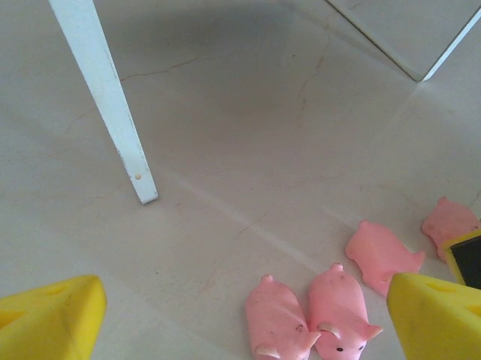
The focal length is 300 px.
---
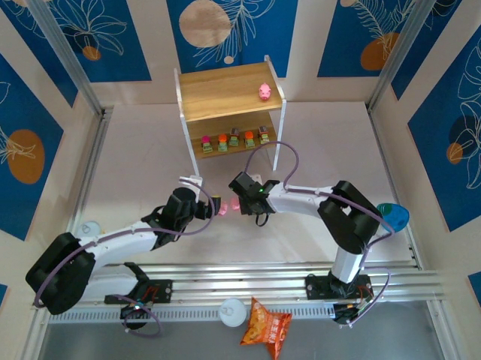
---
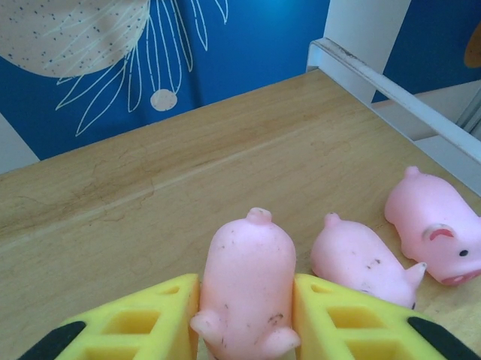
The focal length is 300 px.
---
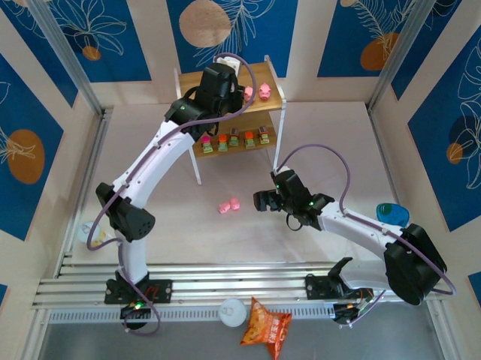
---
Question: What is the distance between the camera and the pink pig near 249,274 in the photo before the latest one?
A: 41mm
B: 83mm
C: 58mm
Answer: B

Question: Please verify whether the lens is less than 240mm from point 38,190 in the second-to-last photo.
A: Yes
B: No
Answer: A

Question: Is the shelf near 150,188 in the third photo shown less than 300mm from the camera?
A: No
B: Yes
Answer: B

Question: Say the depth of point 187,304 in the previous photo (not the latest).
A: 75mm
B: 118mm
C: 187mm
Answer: A

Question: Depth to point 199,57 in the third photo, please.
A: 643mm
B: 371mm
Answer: B

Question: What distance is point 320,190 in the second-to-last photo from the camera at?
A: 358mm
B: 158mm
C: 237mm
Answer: B

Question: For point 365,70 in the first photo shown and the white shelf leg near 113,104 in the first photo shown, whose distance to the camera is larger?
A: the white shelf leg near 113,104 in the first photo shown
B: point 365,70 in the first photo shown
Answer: B

